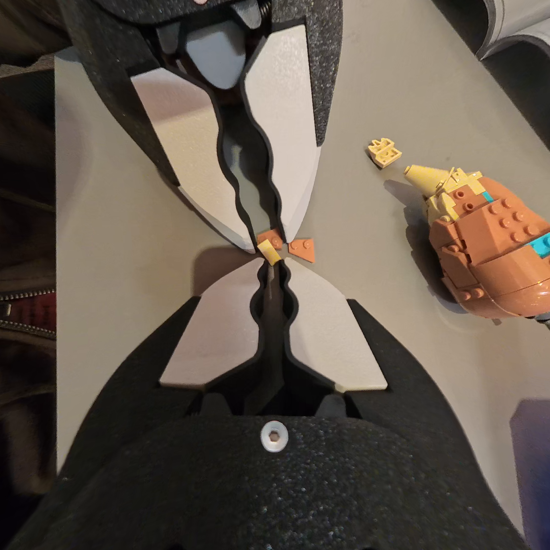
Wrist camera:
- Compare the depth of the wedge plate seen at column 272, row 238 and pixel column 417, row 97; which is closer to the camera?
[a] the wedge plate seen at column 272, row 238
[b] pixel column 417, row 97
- [a] the wedge plate seen at column 272, row 238
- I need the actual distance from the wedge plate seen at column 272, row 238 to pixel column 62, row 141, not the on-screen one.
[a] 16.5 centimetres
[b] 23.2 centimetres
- [a] 16.5 centimetres
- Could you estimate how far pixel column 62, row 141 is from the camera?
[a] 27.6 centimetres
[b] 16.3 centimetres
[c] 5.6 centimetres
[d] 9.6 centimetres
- [b] 16.3 centimetres
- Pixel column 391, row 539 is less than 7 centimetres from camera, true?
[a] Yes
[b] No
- [a] Yes
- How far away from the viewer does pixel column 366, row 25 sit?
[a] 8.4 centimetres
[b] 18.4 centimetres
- [b] 18.4 centimetres
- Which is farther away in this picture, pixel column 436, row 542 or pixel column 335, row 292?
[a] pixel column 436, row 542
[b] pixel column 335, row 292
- [b] pixel column 335, row 292
